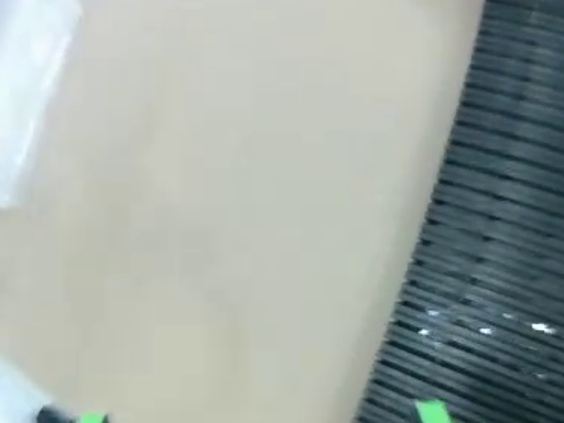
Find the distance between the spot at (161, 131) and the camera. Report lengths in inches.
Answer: around 22.2 inches
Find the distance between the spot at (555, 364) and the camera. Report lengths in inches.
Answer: around 13.2 inches
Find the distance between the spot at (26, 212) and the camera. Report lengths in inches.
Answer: around 25.7 inches
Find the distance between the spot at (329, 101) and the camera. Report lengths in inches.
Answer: around 18.8 inches
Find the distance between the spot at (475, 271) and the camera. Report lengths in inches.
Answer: around 14.8 inches
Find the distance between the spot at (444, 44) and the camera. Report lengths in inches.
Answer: around 17.2 inches
